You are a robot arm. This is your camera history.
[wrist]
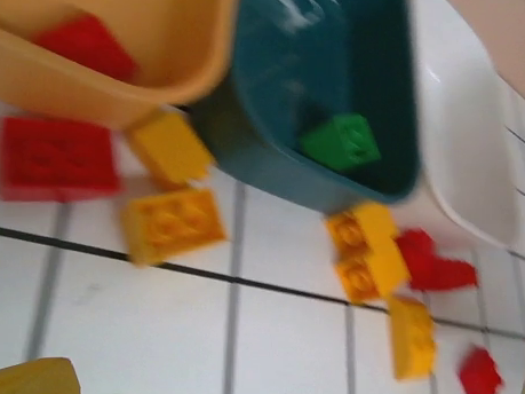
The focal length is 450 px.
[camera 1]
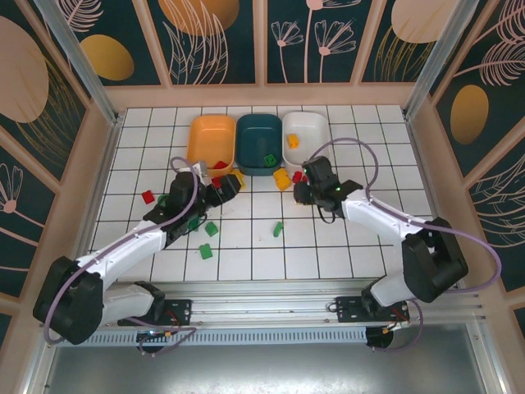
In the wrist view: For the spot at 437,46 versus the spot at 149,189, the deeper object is the spot at 437,46.
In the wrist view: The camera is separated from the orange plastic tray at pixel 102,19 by 10 in.
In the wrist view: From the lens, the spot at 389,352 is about 13 in away.
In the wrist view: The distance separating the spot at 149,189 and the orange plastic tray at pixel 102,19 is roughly 4 in.
